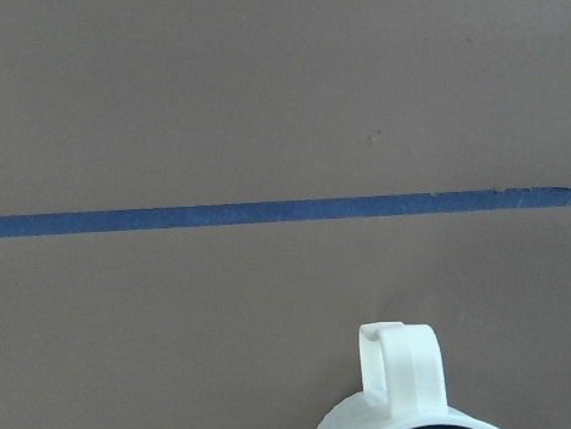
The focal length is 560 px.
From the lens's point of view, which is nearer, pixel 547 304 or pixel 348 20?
pixel 547 304

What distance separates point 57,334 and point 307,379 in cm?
11.7

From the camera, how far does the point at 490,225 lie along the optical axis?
10.53 inches

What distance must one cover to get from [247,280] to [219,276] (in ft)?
0.043

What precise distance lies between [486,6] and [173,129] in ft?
0.551

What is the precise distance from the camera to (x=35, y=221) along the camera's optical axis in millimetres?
270

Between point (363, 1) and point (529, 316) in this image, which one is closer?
point (529, 316)

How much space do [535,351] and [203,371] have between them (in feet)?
0.511

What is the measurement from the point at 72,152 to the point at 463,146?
0.188 m

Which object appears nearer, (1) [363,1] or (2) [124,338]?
(2) [124,338]

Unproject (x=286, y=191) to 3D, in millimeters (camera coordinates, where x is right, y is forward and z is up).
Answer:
(0, 272, 11)

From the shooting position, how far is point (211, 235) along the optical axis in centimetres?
26.9

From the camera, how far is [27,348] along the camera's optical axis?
0.262 metres

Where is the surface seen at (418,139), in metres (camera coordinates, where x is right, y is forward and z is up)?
(0.065, 0.275, 0.037)

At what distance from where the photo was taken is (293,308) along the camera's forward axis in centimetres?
26.3

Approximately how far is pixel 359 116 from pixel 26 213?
16.5cm

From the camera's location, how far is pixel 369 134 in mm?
276

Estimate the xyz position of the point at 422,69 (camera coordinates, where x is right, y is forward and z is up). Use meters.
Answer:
(0.068, 0.280, 0.071)

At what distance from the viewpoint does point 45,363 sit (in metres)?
0.260

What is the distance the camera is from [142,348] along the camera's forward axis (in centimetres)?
26.1

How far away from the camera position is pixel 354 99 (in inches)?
10.97
